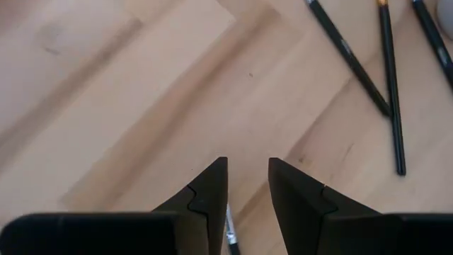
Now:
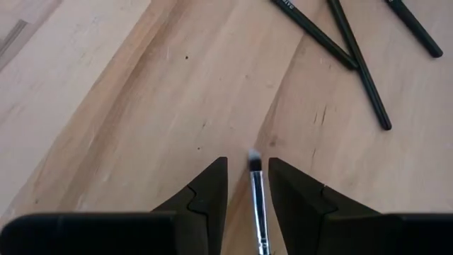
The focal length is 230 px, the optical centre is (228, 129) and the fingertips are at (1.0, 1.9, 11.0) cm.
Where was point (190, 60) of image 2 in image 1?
[253, 77]
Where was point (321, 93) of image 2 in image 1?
[353, 129]
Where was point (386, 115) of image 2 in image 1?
[404, 161]
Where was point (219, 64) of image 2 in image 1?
[274, 85]
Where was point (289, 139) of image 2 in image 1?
[315, 161]
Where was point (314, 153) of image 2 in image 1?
[332, 177]
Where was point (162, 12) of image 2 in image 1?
[241, 31]
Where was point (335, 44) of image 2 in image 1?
[377, 91]
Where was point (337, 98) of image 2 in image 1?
[366, 138]
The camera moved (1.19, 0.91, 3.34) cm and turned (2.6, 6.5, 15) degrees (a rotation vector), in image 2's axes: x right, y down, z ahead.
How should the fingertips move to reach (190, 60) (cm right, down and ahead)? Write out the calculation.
Match in image 1: (253, 77)
Lens distortion: small
Corrected for the turn = (253, 77) rotated by (-2.6, -6.5, -15) degrees = (214, 87)
Shift in y = 87 - 60 = 27 px
Pixels from centre = 87 - 129 = -42 px
Depth = (focal length * move down - pixels from centre * move ahead) / shift = (230 * 0.91 - (-42) * 3.34) / 27 = (209.3 - (-140.28)) / 27 = 349.58 / 27 = 12.9 cm
Right of the camera = (x - centre x) * depth / focal length = (190 - 228) * 12.9 / 230 = -2.1 cm
Down from the camera = (y - centre y) * depth / focal length = (60 - 129) * 12.9 / 230 = -3.9 cm
Offset = (right, down, depth) - fingertips = (-2.1, -3.9, 12.9) - (1.0, 1.9, 11.0) = (-3.1, -5.8, 1.9) cm
If I closed now, would that point be between the fingertips? no
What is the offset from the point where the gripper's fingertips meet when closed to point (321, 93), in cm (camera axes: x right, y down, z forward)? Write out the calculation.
Match in image 1: (353, 129)
Lens distortion: small
Corrected for the turn = (353, 129) rotated by (-2.6, -6.5, -15) degrees = (318, 112)
Shift in y = 112 - 93 = 19 px
Pixels from centre = 112 - 129 = -17 px
Depth = (focal length * move down - pixels from centre * move ahead) / shift = (230 * 0.91 - (-17) * 3.34) / 19 = (209.3 - (-56.78)) / 19 = 266.08 / 19 = 14.0 cm
Right of the camera = (x - centre x) * depth / focal length = (321 - 228) * 14.0 / 230 = 5.7 cm
Down from the camera = (y - centre y) * depth / focal length = (93 - 129) * 14.0 / 230 = -2.2 cm
Offset = (right, down, depth) - fingertips = (5.7, -2.2, 14.0) - (1.0, 1.9, 11.0) = (4.7, -4.1, 3.0) cm
If I closed now, would that point be between the fingertips? no
